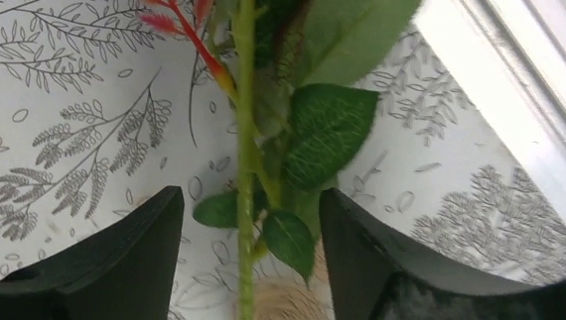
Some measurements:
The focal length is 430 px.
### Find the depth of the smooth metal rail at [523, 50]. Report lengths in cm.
14.4 cm

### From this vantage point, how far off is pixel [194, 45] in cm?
14.6 cm

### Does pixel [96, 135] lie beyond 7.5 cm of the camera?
yes

